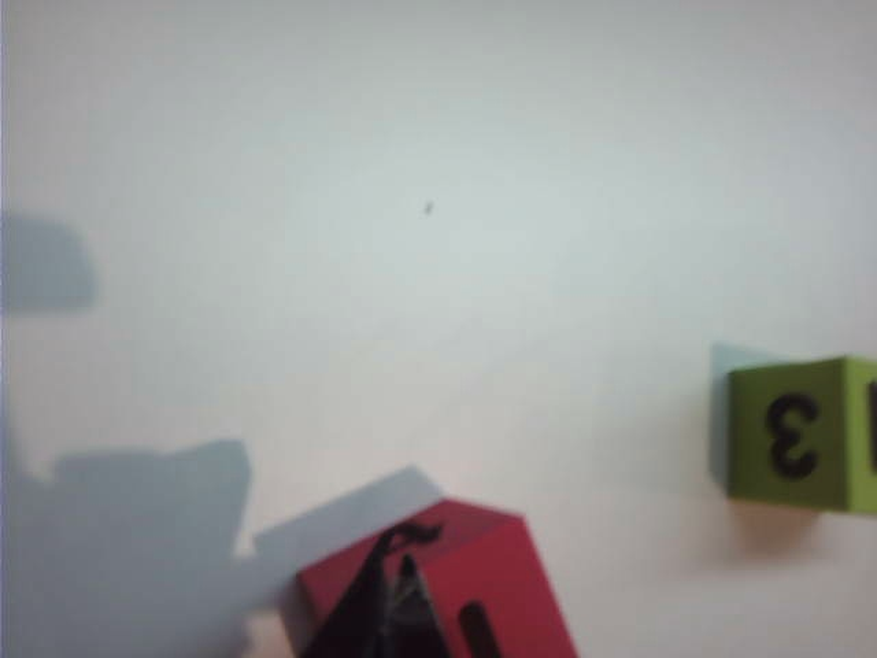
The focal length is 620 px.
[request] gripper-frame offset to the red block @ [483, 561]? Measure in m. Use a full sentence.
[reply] Using the gripper's own axes, the move from the fingertips to the red block @ [483, 561] is 0.016 m to the right, 0.036 m down and 0.034 m forward.
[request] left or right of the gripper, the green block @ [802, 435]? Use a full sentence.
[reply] To grasp the green block @ [802, 435], the jaws have to slide right.
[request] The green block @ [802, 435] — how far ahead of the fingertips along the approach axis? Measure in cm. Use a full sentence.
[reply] The green block @ [802, 435] lies ahead of the gripper tips, along the gripper axis, by 10.5 cm.
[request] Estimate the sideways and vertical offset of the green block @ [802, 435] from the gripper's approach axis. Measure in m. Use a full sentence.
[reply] Aligning the claw with the green block @ [802, 435] in gripper coordinates takes 0.128 m to the right and 0.055 m down.
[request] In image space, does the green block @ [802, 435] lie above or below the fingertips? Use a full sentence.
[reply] In the picture, the green block @ [802, 435] is above the fingertips.
